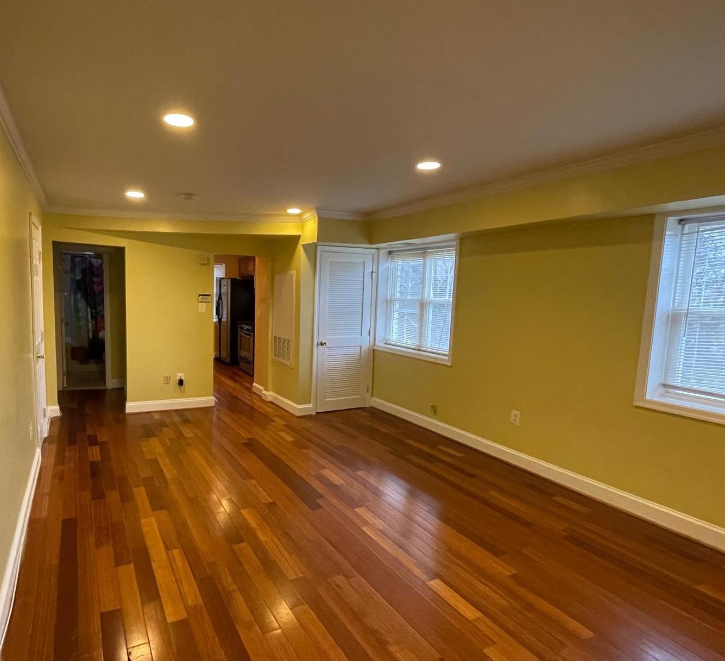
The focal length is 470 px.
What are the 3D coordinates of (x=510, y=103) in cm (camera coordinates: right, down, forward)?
(67, -102, 214)

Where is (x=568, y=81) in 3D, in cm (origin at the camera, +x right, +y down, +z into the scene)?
(83, -100, 190)

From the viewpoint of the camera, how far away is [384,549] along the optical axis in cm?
270

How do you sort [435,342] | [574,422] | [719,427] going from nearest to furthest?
1. [719,427]
2. [574,422]
3. [435,342]

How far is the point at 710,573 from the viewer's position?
248 cm

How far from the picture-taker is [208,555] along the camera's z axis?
8.61ft

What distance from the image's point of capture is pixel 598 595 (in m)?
2.29

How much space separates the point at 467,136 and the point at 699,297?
1.84m

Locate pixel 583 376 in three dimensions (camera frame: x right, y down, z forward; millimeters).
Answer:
(1681, 352, 3501)

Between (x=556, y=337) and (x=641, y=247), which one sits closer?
(x=641, y=247)

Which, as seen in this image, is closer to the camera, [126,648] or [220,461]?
[126,648]

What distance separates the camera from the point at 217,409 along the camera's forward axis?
5854 millimetres

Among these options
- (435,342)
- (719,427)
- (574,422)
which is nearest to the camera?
(719,427)

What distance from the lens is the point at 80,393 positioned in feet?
21.5

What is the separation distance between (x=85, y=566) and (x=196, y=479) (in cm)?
118

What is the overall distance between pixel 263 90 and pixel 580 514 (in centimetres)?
317

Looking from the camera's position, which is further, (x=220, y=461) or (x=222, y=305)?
(x=222, y=305)

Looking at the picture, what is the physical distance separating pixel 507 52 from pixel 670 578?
2.70 m

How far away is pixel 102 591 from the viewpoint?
91.0 inches

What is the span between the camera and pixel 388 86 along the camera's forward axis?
2.00 meters

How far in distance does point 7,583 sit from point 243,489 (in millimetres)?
1492

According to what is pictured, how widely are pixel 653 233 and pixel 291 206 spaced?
3.29 metres

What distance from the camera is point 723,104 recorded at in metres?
2.10
